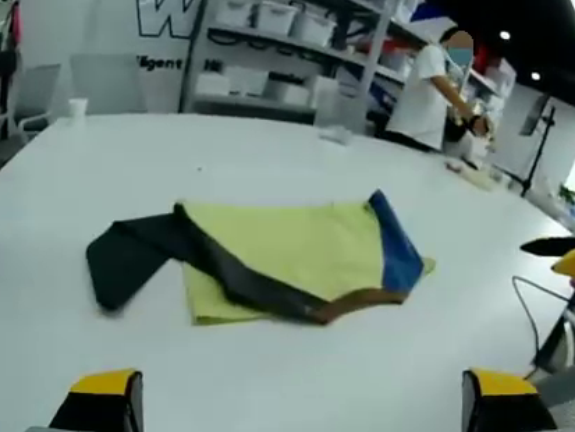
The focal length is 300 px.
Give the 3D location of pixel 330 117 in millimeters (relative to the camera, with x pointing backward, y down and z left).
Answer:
(-2370, -826, -349)

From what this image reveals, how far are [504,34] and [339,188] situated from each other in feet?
16.681

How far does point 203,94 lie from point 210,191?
1816 mm

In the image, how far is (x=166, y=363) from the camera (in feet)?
0.676

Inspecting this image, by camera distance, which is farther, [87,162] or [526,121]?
[526,121]

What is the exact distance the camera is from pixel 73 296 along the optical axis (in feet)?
0.765

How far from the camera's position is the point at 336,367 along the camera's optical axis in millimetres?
239

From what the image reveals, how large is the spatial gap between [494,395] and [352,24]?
11.435 feet

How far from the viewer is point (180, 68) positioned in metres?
2.302

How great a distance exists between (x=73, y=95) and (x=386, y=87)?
337.2cm

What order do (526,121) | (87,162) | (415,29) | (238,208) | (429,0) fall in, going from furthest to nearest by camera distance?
(429,0) → (415,29) → (526,121) → (87,162) → (238,208)

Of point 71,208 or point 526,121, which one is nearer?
point 71,208

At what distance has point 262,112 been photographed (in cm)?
263.2

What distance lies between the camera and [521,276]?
0.482 meters

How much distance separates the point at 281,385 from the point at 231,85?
242.5cm

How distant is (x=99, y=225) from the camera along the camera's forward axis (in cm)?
34.3

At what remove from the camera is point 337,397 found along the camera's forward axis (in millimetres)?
210

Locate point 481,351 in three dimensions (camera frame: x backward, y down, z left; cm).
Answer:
(-27.8, 16.3, -23.7)

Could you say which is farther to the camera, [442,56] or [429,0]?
[429,0]

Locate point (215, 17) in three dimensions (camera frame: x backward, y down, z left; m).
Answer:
(-1.749, -1.442, 0.542)

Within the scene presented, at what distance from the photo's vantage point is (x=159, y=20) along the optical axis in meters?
1.981

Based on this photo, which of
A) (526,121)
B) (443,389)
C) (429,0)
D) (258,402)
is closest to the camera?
(258,402)

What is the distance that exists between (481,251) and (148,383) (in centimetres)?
63.7
